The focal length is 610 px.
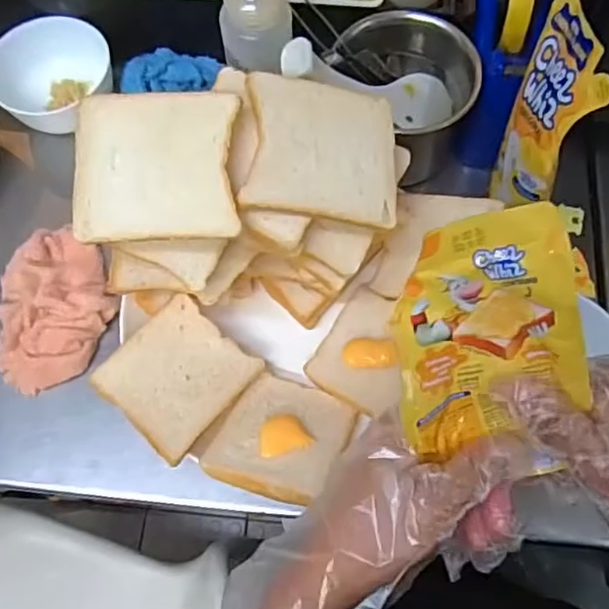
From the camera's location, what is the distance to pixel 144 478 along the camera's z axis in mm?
447

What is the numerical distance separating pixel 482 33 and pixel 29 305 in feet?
1.41

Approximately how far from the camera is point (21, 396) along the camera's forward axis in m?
0.47

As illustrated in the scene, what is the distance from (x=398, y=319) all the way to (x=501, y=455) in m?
0.08

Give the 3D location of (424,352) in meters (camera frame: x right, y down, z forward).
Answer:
(0.057, 0.023, 0.288)

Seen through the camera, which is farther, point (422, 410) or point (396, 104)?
point (396, 104)

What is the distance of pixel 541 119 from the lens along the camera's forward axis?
420 mm

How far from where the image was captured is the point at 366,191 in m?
0.37

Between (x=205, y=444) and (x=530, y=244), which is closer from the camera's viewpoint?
(x=530, y=244)

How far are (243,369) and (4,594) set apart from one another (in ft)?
1.82

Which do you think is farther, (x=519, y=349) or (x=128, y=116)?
(x=128, y=116)

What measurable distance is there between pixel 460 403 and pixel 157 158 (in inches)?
8.55

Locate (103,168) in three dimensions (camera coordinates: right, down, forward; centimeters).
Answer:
(-11.7, -7.9, 35.4)

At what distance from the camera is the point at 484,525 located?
0.30 m

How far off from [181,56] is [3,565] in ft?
2.16

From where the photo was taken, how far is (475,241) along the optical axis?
26.3cm

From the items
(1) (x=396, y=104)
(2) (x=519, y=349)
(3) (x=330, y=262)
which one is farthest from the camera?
(1) (x=396, y=104)

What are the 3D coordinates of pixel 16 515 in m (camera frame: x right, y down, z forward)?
(-0.378, 0.278, 0.801)

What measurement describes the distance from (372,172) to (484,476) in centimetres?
19.1

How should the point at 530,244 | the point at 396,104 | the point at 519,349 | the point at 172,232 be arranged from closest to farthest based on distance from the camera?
the point at 530,244 → the point at 519,349 → the point at 172,232 → the point at 396,104

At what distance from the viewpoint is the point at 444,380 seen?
29.7 cm

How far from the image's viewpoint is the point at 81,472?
443 millimetres

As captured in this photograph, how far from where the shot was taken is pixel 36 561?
0.78 metres
